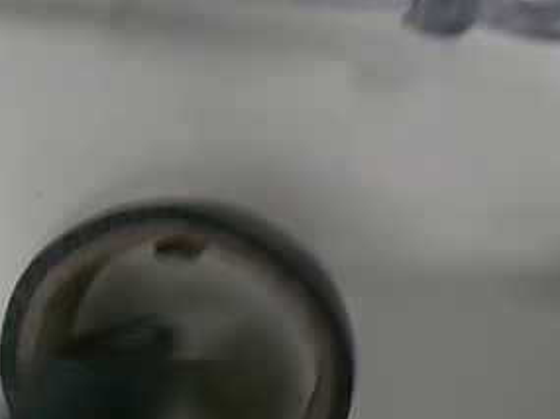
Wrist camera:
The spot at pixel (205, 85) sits 10.2 cm from the camera.
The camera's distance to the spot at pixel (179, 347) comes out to 9.6 cm.
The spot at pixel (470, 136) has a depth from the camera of 10.1 cm.
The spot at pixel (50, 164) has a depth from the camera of 10.2 cm.
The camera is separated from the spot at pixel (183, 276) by 9.7 cm.
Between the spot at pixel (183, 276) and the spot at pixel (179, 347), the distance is 0.9 cm.
